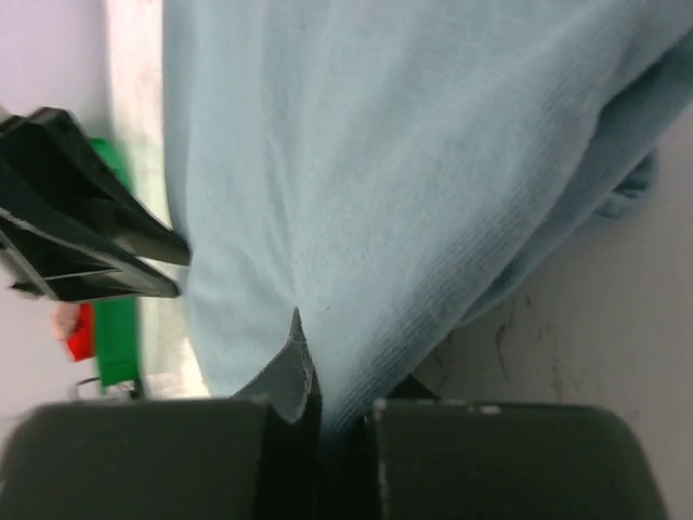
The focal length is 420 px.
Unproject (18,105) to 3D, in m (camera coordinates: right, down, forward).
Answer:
(-0.495, -0.236, 0.636)

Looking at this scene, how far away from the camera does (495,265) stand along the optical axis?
0.08 m

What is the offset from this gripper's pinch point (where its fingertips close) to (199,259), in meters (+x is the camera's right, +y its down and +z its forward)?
(-0.087, -0.022, 0.111)

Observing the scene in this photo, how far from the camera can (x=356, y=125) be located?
118 mm

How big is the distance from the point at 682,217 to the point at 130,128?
1.849ft

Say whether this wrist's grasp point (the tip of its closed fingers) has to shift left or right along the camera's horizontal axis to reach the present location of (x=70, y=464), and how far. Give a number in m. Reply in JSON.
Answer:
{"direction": "left", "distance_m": 0.018}

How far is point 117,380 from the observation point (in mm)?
684

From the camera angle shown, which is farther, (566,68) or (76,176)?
(76,176)

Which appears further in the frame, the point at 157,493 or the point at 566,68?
the point at 566,68

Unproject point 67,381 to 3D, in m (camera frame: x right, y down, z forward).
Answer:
(-0.611, 0.267, 0.925)

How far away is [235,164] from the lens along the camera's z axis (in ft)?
0.67

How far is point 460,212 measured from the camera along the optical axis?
0.08m

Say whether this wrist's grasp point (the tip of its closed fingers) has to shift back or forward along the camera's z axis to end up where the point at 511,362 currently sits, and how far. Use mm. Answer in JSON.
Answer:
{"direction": "back", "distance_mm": 42}

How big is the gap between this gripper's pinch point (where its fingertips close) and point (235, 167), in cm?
10.1

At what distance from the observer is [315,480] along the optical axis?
0.197 feet

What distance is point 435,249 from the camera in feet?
0.27

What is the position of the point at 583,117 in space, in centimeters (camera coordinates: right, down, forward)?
(4.1, -2.5, 7.3)

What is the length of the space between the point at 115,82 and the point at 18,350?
0.59m

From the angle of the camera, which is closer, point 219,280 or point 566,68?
point 566,68

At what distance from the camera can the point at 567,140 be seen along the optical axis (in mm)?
74

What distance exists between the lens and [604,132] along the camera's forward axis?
7.7 centimetres

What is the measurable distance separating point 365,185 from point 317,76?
52mm

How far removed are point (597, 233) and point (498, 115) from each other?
0.03 metres

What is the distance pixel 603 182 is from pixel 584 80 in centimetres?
2.0

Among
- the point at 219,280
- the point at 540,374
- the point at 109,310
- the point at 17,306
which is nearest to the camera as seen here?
the point at 540,374

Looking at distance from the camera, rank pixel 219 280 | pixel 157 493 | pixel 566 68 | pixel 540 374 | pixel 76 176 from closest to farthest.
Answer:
pixel 157 493
pixel 566 68
pixel 540 374
pixel 219 280
pixel 76 176

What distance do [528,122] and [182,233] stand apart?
259 mm
